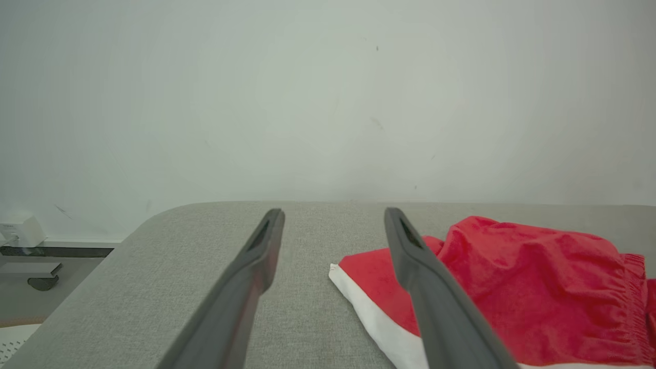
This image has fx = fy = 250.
Operator: How far from the camera would you say the red shorts seen at (512, 286) is in inches?
Robot: 7.9
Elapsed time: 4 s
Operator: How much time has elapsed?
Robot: 4 s
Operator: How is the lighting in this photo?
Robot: The scene is evenly and fairly brightly lit, with no harsh shadows.
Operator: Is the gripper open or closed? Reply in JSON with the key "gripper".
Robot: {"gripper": "open"}
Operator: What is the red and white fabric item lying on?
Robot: on the grey surface
